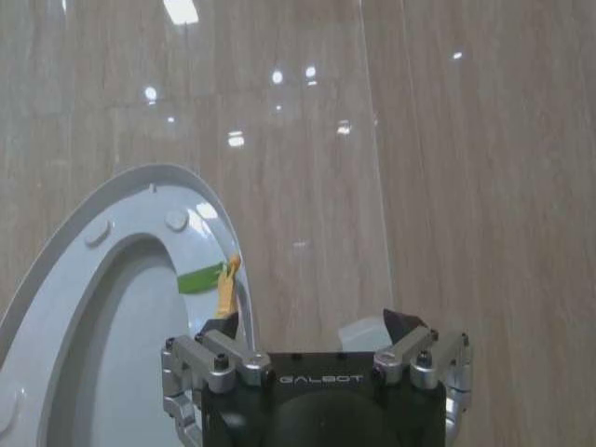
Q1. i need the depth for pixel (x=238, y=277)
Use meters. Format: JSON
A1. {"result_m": 0.438}

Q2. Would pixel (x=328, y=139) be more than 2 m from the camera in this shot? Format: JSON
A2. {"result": false}

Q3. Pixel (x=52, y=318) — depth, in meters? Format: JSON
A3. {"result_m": 0.441}

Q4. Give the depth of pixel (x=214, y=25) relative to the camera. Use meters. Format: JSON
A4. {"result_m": 0.824}

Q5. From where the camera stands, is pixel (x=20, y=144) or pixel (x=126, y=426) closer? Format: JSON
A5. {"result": "pixel (x=126, y=426)"}

